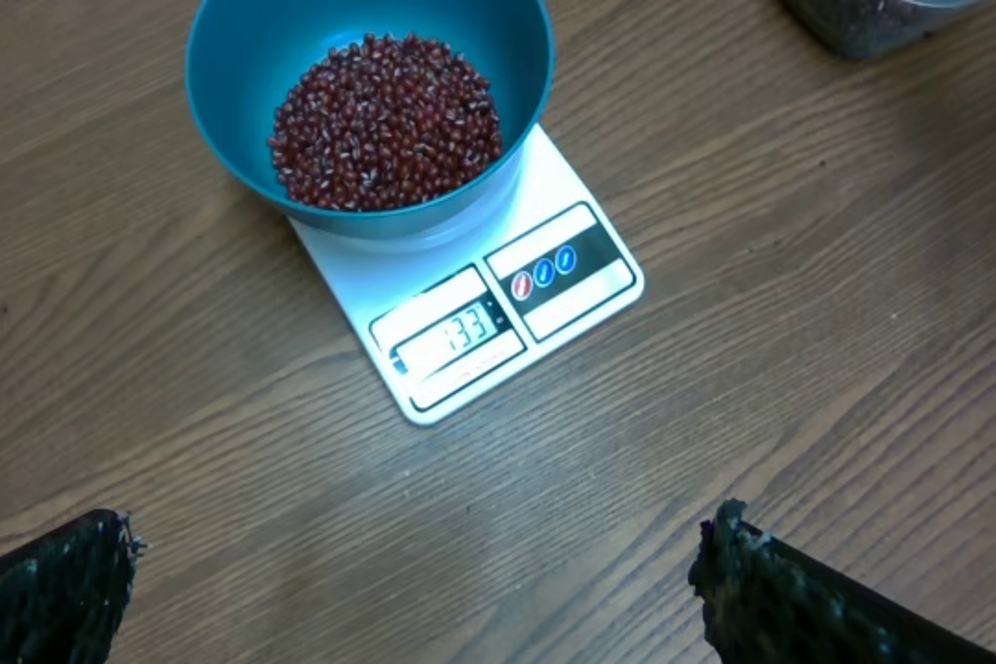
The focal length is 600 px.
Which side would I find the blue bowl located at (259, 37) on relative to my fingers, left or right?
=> Left!
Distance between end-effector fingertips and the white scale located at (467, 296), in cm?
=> Estimated at 23.7 cm.
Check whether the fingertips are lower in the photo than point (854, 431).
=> Yes.
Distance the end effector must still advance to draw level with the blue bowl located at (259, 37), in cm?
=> I'd say 27.5 cm.
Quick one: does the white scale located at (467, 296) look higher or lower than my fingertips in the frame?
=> The white scale located at (467, 296) is higher in the frame.
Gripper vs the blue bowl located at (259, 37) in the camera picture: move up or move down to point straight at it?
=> The answer is up.
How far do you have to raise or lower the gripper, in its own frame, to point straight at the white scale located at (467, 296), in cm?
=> Move 5.2 cm down.
